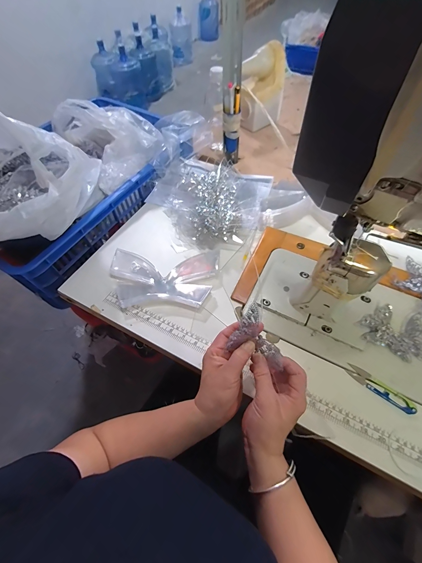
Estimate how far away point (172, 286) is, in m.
0.51
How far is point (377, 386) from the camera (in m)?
0.41
